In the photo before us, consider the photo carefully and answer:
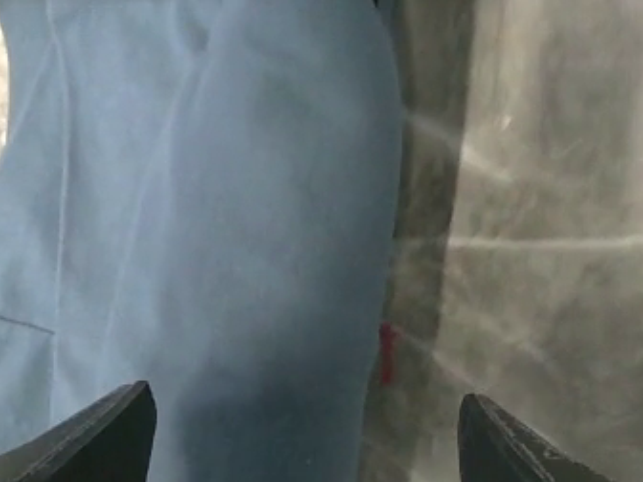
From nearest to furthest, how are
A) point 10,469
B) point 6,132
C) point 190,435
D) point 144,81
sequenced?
point 10,469, point 190,435, point 144,81, point 6,132

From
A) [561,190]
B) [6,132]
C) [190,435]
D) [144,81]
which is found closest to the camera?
[190,435]

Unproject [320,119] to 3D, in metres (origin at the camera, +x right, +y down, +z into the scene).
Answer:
(0.000, -0.026, 0.165)

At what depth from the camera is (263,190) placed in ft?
0.538

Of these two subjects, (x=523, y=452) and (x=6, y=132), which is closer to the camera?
(x=523, y=452)

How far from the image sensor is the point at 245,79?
16.9cm

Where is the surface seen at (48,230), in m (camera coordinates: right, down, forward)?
(-0.089, -0.003, 0.247)

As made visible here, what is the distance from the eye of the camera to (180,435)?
0.160 meters

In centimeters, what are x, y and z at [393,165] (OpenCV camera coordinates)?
(1.6, -1.7, 17.1)

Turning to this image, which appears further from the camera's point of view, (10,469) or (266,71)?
(266,71)

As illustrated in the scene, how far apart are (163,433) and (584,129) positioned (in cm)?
12.6

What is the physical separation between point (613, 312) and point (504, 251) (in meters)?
0.031

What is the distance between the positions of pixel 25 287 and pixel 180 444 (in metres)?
0.112

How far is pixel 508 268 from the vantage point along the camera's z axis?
0.191 m

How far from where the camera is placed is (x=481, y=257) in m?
0.195

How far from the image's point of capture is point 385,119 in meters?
0.169

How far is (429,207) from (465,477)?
0.085 m

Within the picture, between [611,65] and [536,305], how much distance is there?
0.063m

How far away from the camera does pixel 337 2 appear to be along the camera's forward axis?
167 mm

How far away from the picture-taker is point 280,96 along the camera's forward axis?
0.546ft

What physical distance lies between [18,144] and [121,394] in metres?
0.158

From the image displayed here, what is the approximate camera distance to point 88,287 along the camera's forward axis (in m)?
0.234

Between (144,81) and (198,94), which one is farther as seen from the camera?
(144,81)
